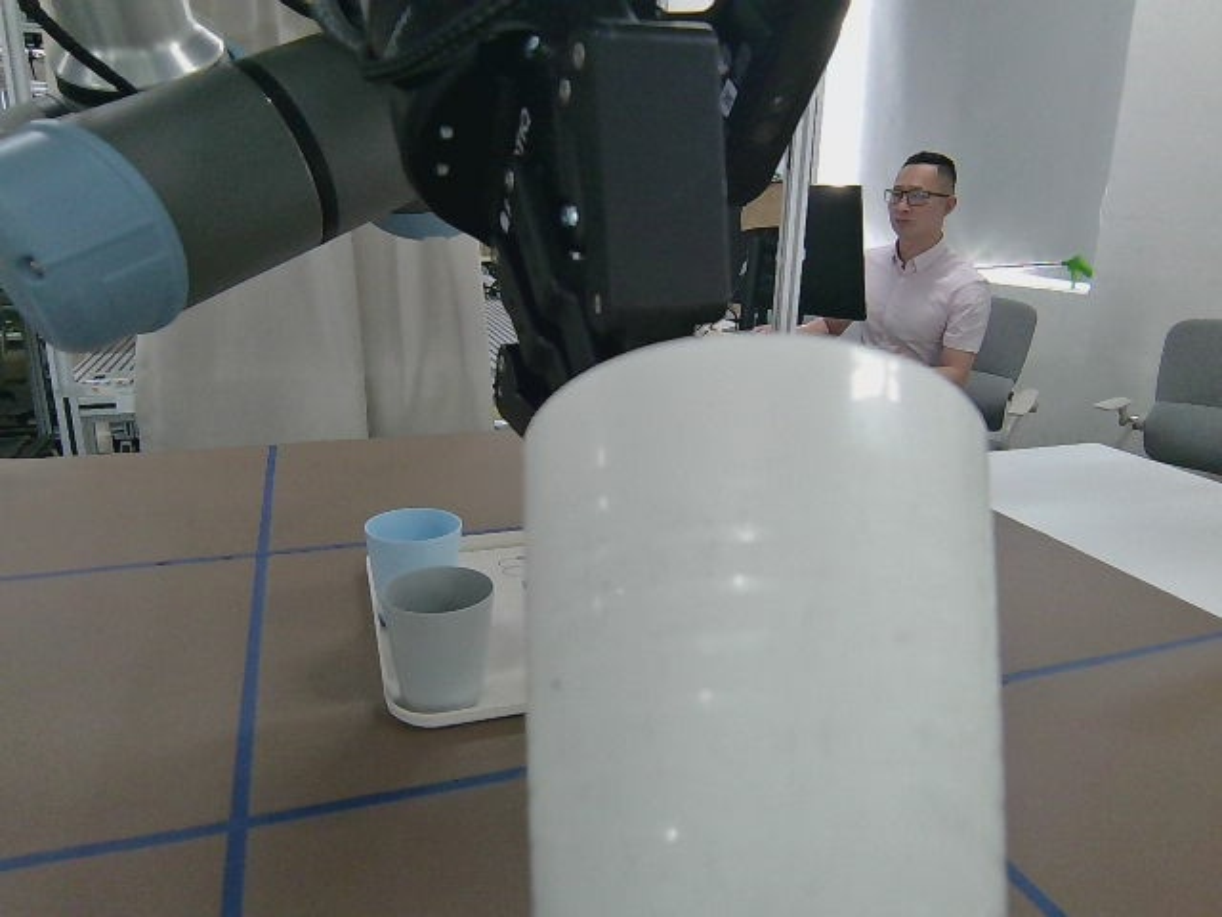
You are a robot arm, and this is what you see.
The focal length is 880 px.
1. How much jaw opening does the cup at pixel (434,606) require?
Around 6.5cm.
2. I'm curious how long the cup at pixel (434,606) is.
Around 10.0cm.
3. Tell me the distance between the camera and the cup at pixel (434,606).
Around 63.8cm.
